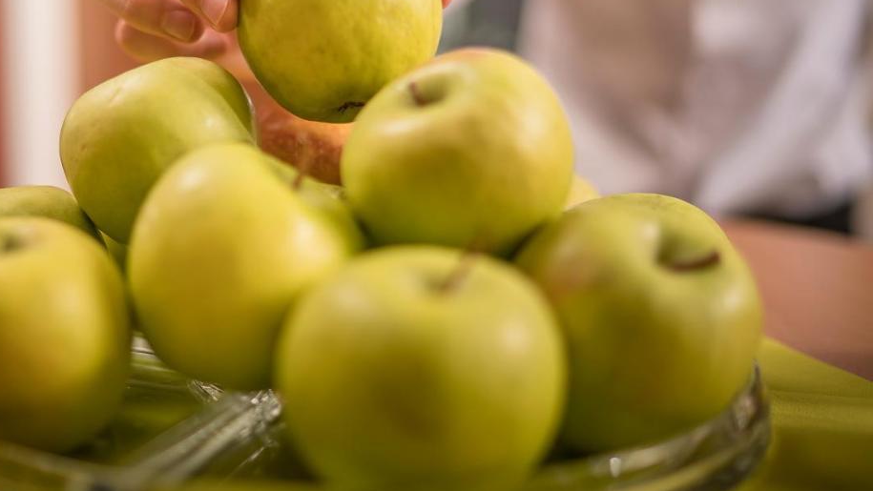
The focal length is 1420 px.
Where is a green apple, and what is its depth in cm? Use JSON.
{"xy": [423, 378], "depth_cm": 35.9}
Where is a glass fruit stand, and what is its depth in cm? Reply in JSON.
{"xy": [261, 480], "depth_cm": 40.9}
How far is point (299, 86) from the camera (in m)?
0.53
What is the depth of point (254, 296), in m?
0.40
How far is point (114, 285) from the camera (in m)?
0.43
